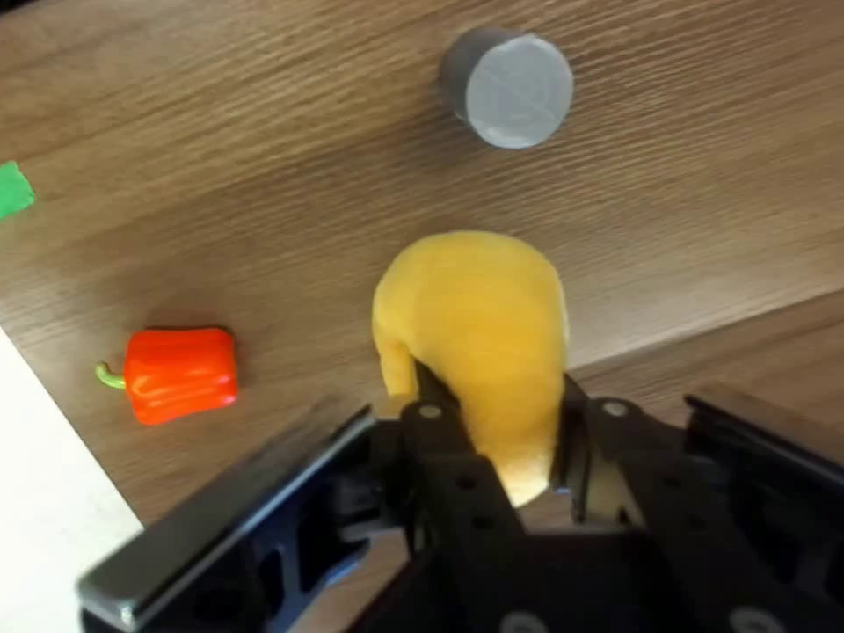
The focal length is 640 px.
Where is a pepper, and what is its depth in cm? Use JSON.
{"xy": [183, 374], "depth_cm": 35.3}
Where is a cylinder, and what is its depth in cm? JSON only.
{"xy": [519, 92], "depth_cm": 24.9}
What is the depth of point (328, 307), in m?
0.37
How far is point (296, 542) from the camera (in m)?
0.11
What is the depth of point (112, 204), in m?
0.33
